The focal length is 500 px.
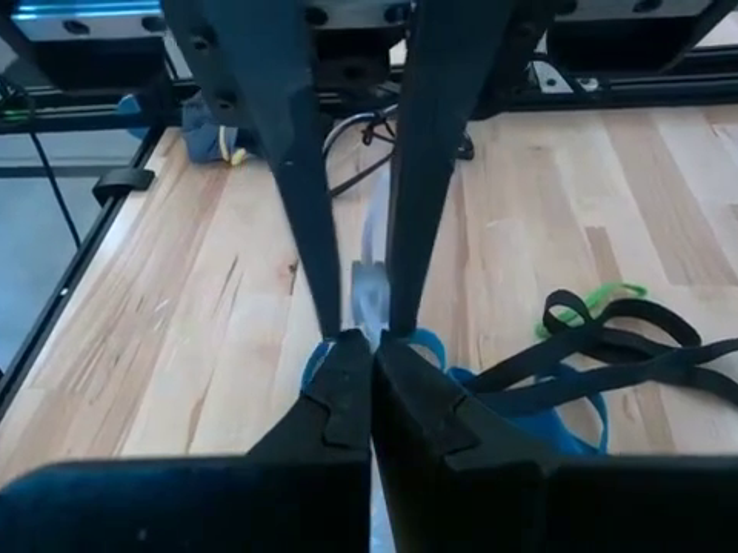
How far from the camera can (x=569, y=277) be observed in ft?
1.20

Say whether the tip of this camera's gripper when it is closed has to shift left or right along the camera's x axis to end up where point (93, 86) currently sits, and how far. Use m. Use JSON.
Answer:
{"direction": "left", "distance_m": 0.081}

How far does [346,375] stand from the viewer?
0.08 metres

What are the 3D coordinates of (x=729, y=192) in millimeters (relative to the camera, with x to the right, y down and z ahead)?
(278, -65, 412)

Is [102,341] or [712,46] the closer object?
[102,341]

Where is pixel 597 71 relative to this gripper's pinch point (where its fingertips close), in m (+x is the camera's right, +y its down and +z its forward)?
(0.063, -0.075, 0.034)

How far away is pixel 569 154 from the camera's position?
1.493 feet

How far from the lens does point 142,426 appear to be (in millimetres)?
305

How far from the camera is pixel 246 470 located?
3.5 centimetres

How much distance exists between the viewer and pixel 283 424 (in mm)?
66

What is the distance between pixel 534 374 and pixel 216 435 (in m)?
0.19

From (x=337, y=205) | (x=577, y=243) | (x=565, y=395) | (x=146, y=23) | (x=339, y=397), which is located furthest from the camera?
(x=337, y=205)

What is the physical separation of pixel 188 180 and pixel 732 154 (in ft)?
1.56

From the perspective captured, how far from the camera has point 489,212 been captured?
413 millimetres

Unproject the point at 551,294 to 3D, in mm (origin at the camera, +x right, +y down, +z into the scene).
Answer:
(119, 12, 343)

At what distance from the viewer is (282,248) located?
40.0 centimetres

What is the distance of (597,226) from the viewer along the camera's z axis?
0.40m

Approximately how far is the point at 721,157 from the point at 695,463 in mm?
494

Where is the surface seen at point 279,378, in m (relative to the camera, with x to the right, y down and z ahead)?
(-0.059, 0.067, 0.323)

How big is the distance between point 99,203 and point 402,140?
0.46m

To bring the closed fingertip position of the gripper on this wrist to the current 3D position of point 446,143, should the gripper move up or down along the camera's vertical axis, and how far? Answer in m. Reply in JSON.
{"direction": "up", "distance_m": 0.045}

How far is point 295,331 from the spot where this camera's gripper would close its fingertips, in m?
0.24

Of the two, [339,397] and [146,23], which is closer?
[339,397]

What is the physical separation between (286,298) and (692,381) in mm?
259

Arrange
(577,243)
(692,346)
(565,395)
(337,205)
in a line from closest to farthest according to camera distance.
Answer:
(565,395)
(692,346)
(577,243)
(337,205)

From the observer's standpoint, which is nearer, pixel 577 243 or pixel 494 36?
pixel 494 36

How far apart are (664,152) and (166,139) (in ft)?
1.56
